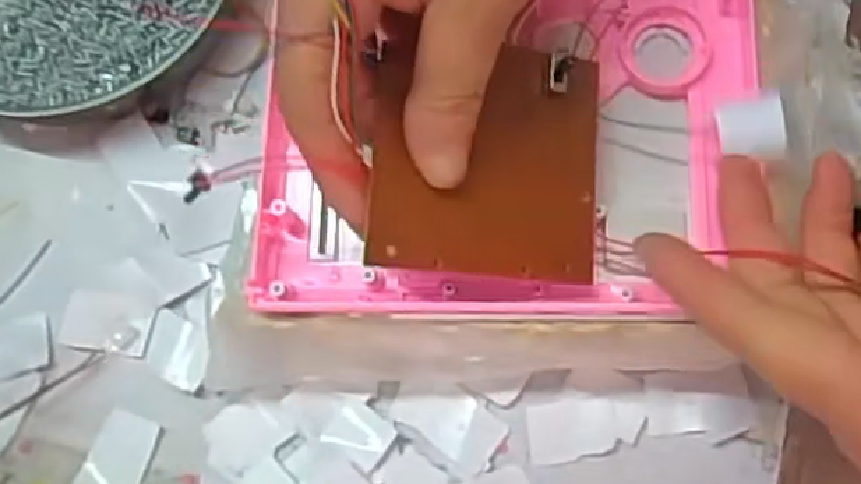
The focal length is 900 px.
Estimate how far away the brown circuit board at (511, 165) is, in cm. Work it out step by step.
Opposite edges: (416, 18), (416, 270)
Real size ≈ 7.6 cm
Size in the image = 270 - 18 = 252 px
Distance = focal length × real size / size in the image = 900 × 7.6 / 252 = 27.1 cm
